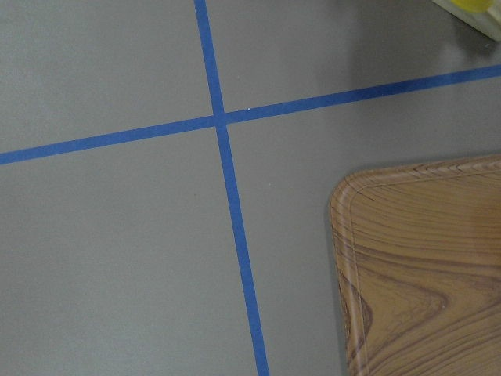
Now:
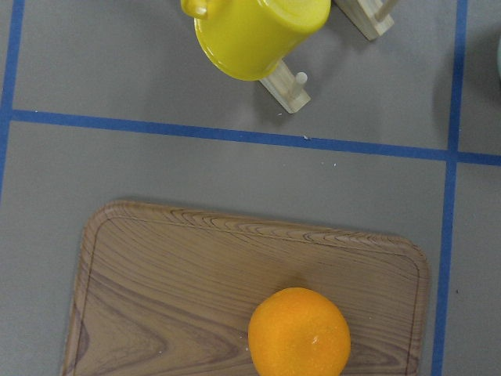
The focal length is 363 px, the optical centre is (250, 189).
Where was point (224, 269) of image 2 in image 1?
[483, 211]
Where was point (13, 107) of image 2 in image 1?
[226, 111]
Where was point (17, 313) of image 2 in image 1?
[285, 307]
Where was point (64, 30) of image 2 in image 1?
[253, 23]
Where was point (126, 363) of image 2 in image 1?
[413, 326]
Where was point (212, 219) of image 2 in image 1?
[458, 166]
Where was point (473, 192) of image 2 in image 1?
out of view
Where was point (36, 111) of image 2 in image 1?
[249, 109]
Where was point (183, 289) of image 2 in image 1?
[448, 241]
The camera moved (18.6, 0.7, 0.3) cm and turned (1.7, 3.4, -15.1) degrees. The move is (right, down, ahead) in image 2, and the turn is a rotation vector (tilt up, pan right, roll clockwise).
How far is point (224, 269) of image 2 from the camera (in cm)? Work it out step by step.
Same point in image 1: (483, 211)
Lens distortion: small
Corrected for the turn = (483, 211) rotated by (-1.7, -3.4, 15.1) degrees = (440, 276)
Shift in x = 440 - 224 = 216 px
Pixels from centre = 440 - 250 = 190 px
Depth = (focal length * move right - pixels from centre * move ahead) / shift = (363 * 18.6 - 190 * 0.3) / 216 = (6751.8 - 57) / 216 = 6694.8 / 216 = 31.0 cm
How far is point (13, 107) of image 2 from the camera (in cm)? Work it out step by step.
Same point in image 1: (226, 111)
Lens distortion: small
Corrected for the turn = (226, 111) rotated by (-1.7, -3.4, 15.1) degrees = (224, 115)
Shift in x = 224 - 13 = 211 px
Pixels from centre = 224 - 250 = -26 px
Depth = (focal length * move right - pixels from centre * move ahead) / shift = (363 * 18.6 - (-26) * 0.3) / 211 = (6751.8 - (-7.8)) / 211 = 6759.6 / 211 = 32.0 cm
